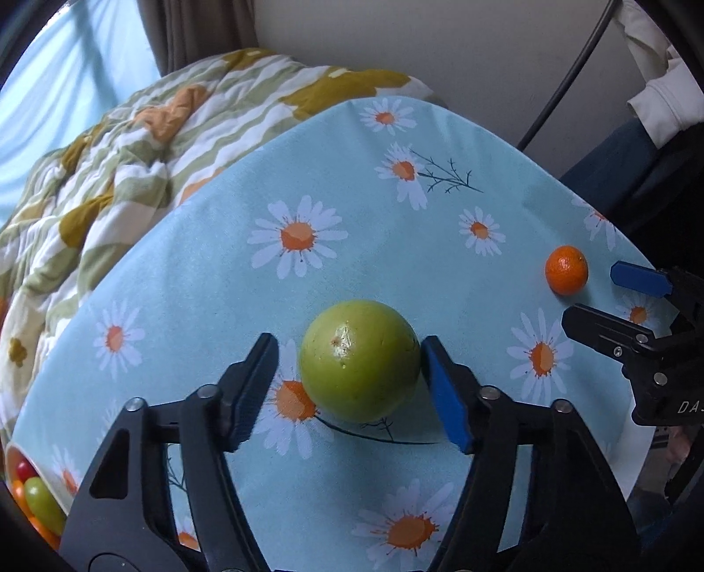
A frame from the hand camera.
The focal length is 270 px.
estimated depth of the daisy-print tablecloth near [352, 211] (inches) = 7
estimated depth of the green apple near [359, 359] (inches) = 4
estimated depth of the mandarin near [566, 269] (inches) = 6
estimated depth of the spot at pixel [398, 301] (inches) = 6
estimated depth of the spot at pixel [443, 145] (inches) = 8
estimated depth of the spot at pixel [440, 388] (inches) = 3
